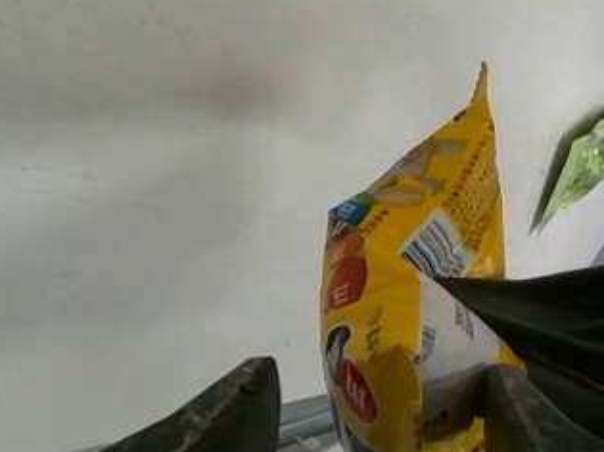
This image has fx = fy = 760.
what is distance between the spot at (x=112, y=272) and the table at (x=96, y=56) Answer: 6.5 cm
Which is closest to the camera between the spot at (x=169, y=228) and the table at (x=96, y=56)? Answer: the table at (x=96, y=56)
Which lies at a shorter distance from the camera: the spot at (x=125, y=234) or the spot at (x=342, y=188)? Answer: the spot at (x=125, y=234)
distance from camera to the spot at (x=112, y=272)? Answer: 21.6 cm
From this vantage point, how far off is the spot at (x=146, y=203)? Answer: 21.2 cm
Less than 6 cm from the camera: is that where the spot at (x=394, y=311) is? Answer: no
